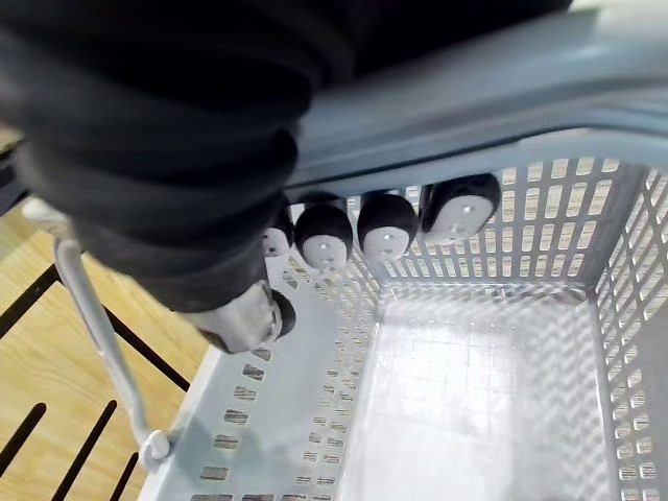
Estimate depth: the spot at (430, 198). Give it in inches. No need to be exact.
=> 3 in.
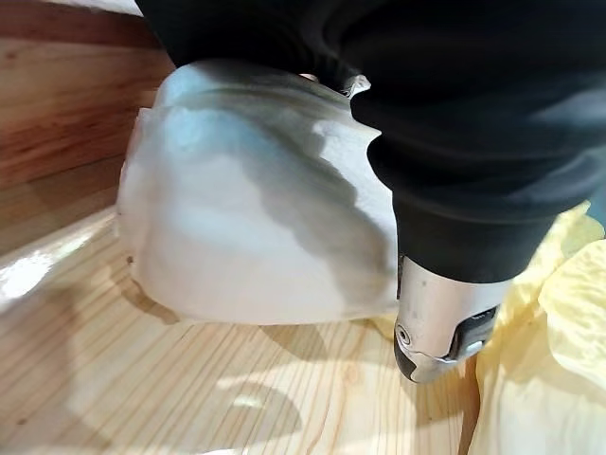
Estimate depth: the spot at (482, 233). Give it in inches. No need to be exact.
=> 3 in.
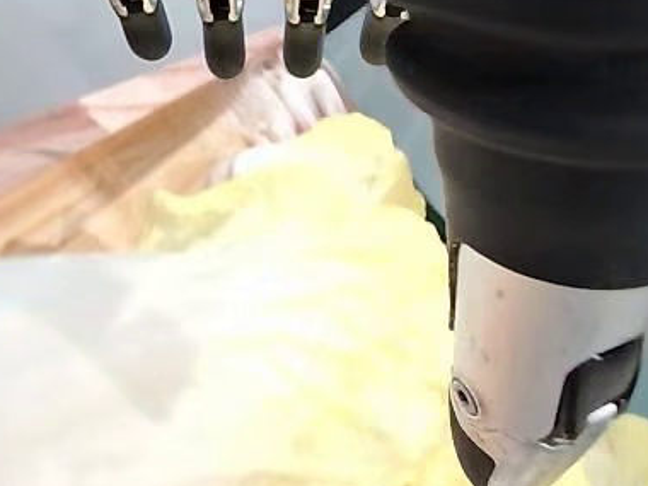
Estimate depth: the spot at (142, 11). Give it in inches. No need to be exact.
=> 6 in.
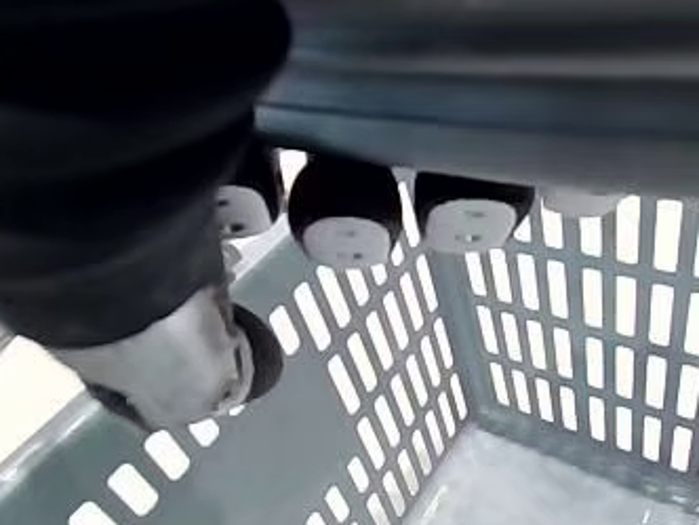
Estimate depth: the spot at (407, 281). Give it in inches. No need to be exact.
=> 11 in.
